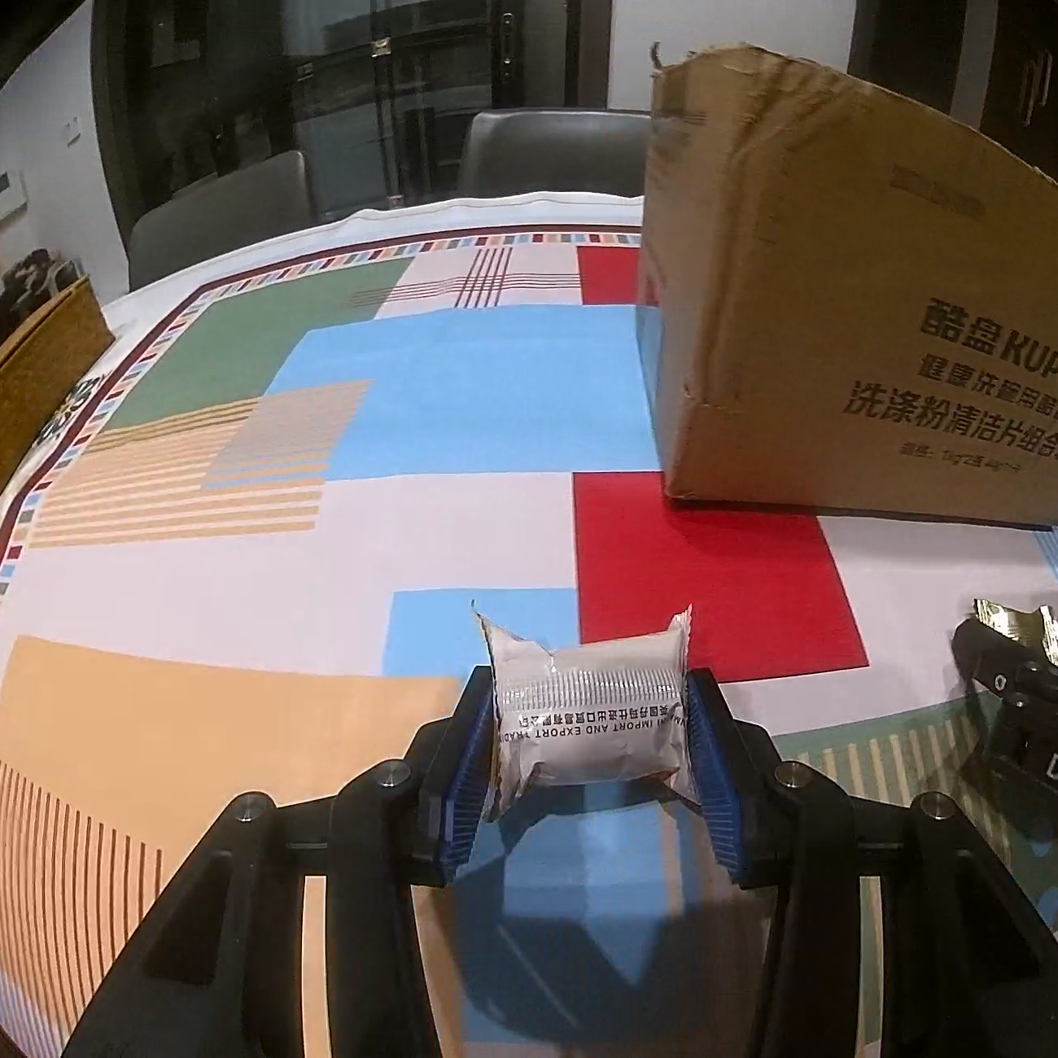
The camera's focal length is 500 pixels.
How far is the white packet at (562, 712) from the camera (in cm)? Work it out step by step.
Actual size ≈ 4.0 cm
Opposite edges: (495, 715), (684, 709)
Size in the image = √((684 - 495)² + (715 - 709)²) = 189 px
Distance = focal length × actual size / size in the image = 500 × 4.0 / 189 = 10.6 cm
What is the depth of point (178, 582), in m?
0.154
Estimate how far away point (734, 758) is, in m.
0.082
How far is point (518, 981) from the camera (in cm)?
9.1
